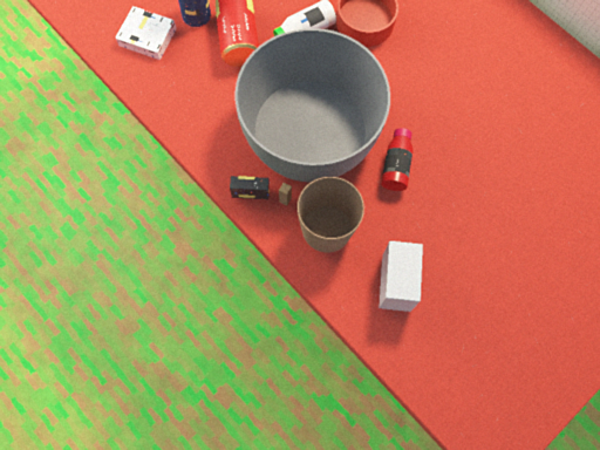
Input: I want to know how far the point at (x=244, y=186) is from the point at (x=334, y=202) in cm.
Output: Around 14.6 centimeters
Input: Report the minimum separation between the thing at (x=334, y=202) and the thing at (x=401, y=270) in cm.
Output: Around 5.1 centimeters
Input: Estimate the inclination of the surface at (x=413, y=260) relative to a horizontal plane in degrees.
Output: Around 0 deg
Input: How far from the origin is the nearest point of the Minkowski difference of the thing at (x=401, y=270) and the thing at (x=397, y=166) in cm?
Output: Around 11.1 centimeters
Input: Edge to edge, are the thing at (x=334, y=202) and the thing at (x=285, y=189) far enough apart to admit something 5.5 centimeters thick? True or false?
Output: False
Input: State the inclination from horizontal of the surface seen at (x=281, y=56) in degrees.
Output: Around 82 deg
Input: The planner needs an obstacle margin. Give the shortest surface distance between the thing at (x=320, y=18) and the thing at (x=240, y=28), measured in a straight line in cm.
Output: Around 2.9 centimeters
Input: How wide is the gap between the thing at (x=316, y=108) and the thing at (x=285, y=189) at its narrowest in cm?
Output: Around 1.4 centimeters
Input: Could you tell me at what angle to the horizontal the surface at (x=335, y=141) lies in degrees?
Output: Around 0 deg
